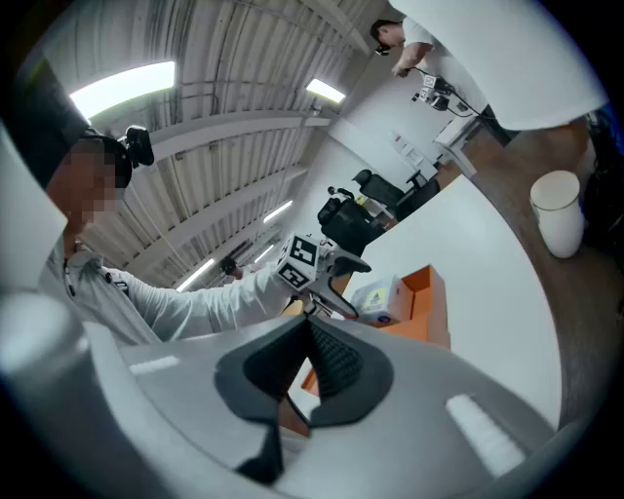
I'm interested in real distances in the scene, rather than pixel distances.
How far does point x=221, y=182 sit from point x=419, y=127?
3.92 m
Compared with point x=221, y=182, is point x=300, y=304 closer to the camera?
yes
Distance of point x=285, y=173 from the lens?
3.60 m
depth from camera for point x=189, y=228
2.25 m
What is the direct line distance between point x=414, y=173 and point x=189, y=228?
3.57 m
